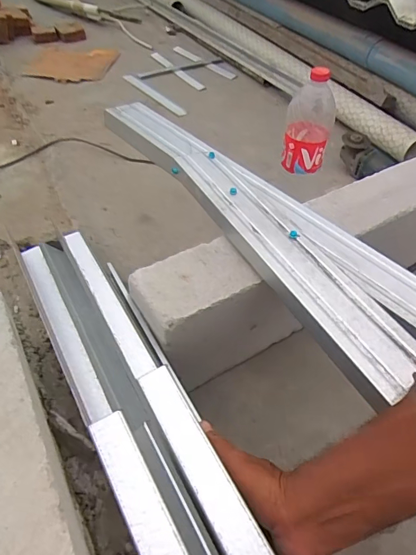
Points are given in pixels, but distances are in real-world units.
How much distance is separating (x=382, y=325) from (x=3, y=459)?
36.8 centimetres

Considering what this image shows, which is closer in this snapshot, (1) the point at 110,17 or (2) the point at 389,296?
(2) the point at 389,296

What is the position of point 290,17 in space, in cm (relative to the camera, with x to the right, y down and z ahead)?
(29.1, -91.2, 148.3)

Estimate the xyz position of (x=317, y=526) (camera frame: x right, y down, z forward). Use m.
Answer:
(0.085, 0.194, 0.329)

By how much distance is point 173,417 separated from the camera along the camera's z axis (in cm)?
37.2

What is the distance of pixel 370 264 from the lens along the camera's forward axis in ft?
1.715

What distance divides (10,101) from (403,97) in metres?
1.108

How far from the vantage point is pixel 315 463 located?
33.6 cm

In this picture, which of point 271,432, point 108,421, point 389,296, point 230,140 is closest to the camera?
point 108,421

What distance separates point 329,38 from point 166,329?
1.226 meters

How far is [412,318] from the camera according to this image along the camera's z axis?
46.2 centimetres

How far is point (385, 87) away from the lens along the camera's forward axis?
1150mm

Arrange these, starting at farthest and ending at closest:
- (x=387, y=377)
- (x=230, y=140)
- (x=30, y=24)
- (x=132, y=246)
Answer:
(x=30, y=24), (x=230, y=140), (x=132, y=246), (x=387, y=377)

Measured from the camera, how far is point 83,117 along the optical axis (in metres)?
1.198

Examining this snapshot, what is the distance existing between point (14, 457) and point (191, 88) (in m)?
1.300

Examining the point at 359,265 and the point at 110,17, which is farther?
the point at 110,17

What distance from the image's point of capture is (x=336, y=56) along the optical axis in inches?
51.44

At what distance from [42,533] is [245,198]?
46.4cm

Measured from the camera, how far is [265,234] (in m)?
0.541

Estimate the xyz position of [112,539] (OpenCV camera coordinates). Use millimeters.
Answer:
(-79, 218, 351)

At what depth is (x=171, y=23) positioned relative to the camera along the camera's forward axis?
1.732 m

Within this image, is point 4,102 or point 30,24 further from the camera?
point 30,24

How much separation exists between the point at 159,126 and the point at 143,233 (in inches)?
9.86
